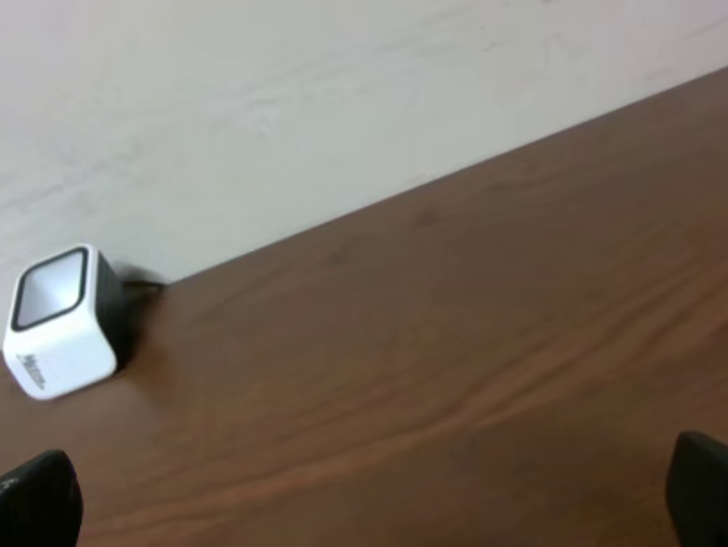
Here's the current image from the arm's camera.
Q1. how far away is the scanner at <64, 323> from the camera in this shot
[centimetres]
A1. Looks like 47.1 cm.

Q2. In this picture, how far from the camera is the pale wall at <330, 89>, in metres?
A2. 0.552 m.

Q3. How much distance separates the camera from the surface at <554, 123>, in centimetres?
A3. About 59.6 cm.

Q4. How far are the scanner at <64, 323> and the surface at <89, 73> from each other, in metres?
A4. Around 0.227 m, point to point.

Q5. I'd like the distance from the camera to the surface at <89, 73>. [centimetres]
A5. The camera is 52.1 cm from the surface at <89, 73>.

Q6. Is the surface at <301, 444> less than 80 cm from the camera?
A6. yes

